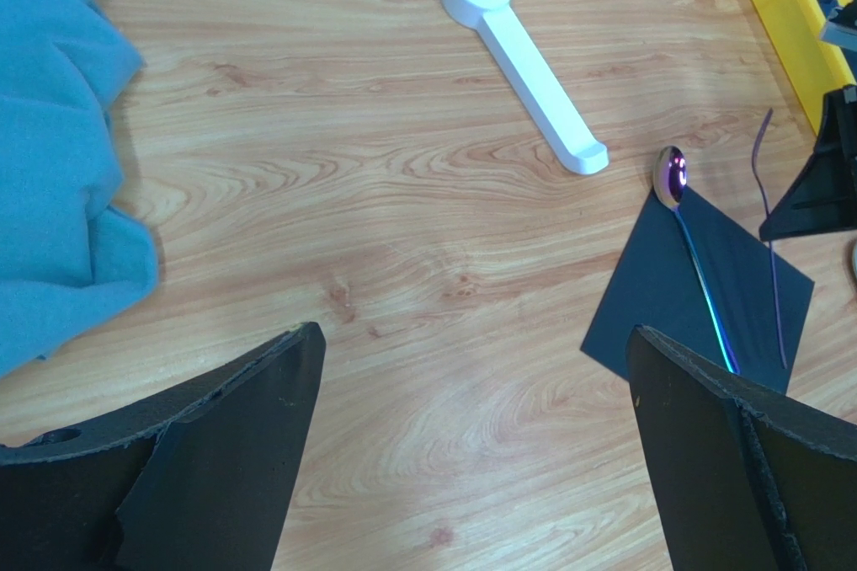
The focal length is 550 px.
hmm, the teal cloth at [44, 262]... left of my hand or right? Left for the teal cloth.
From the tips of the fingers, how far forward along the approach axis is the teal cloth? A rough figure will do. The teal cloth: 0.10 metres.
